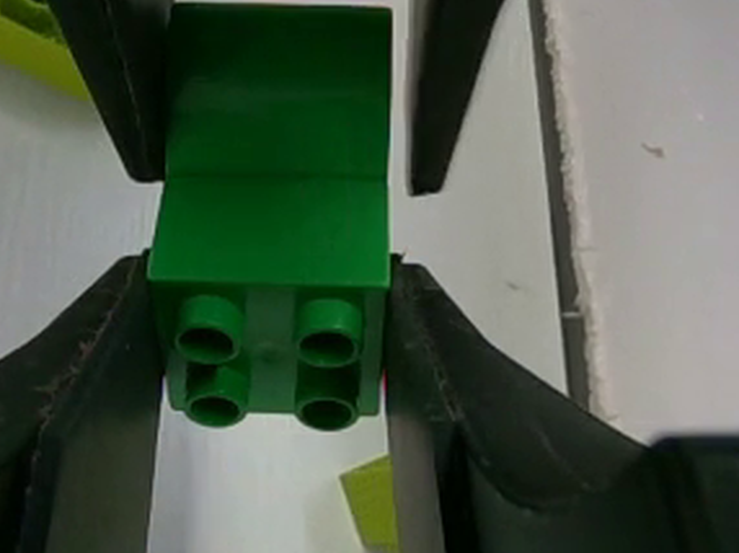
Prompt: On a mirror-reversed display of this view, which side of the lime brick @ x=3, y=19 would the dark green lego @ x=272, y=233 show up on, left or right?
Response: Left.

Prompt: Would sliding the lime brick @ x=3, y=19 a little rightward in the image bring it nearer to the dark green lego @ x=272, y=233?
Response: Yes.

Prompt: In a depth image where larger numbers mean farther from the camera, which would have the larger value, the dark green lego @ x=272, y=233 or the lime brick @ x=3, y=19?
Response: The lime brick.

Prompt: Would the camera flash's light be weaker by the time it reached the lime brick @ x=3, y=19 than at the dark green lego @ x=272, y=233?
Response: Yes.

